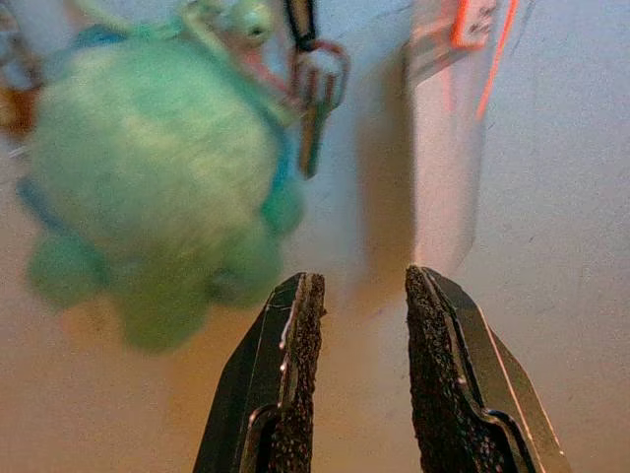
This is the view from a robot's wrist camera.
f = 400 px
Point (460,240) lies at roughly 17.6 cm from the camera.
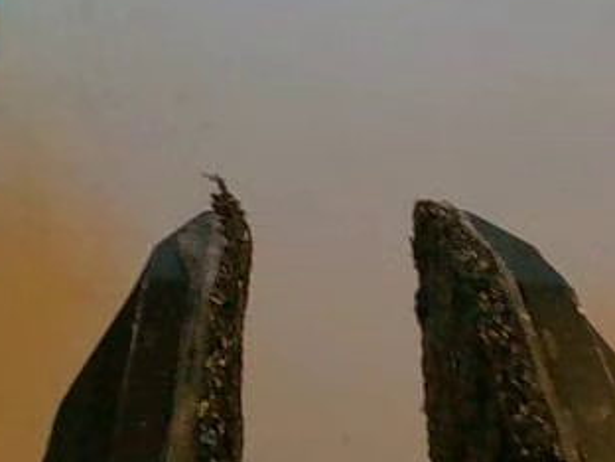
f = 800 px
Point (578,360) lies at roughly 8.0 cm from the camera.
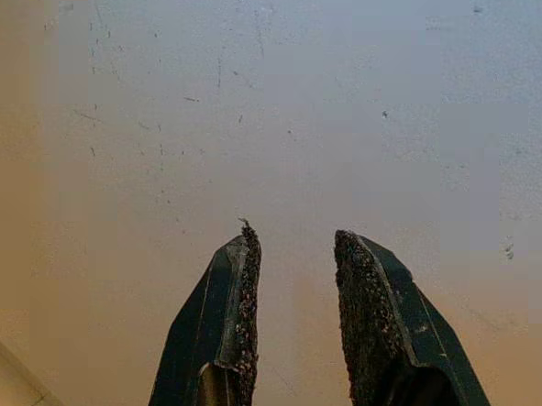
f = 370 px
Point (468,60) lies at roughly 12.9 cm from the camera.
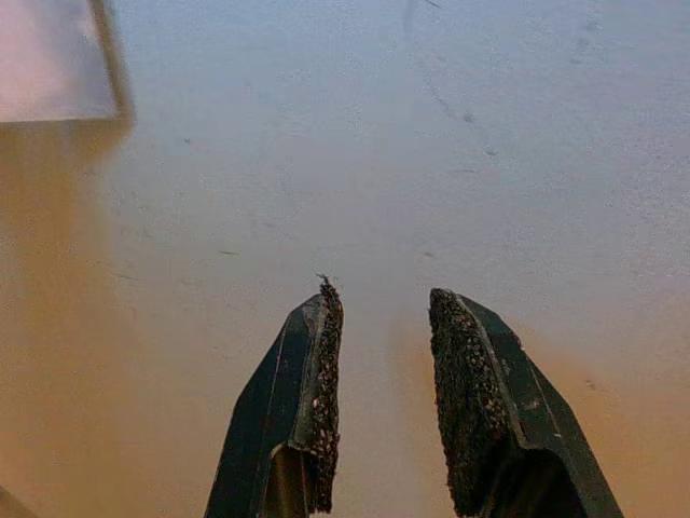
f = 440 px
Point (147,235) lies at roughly 23.5 cm from the camera.
